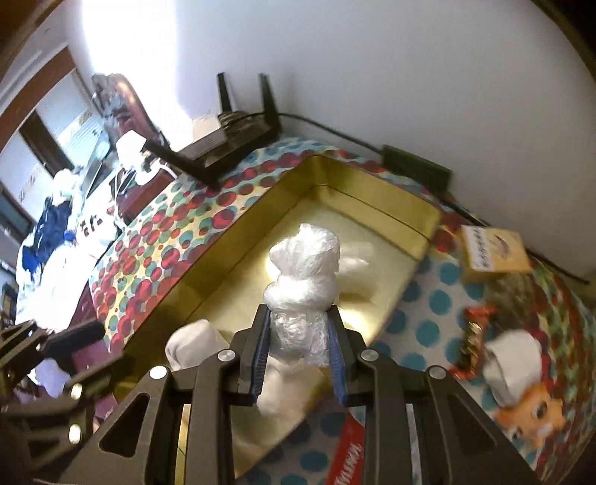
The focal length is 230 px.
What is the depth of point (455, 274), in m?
0.190
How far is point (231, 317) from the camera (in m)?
0.209
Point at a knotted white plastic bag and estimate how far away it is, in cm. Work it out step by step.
Position in the image: (305, 290)
Endpoints: (291, 361), (310, 224)
Apparent size = √((310 - 291)² + (361 - 224)²) = 138 px
Real size ≈ 7.3 cm
Depth = focal length × real size / apparent size = 230 × 7.3 / 138 = 12.2 cm
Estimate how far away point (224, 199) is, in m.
0.302
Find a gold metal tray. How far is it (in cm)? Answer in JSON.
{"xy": [326, 192], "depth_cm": 26.3}
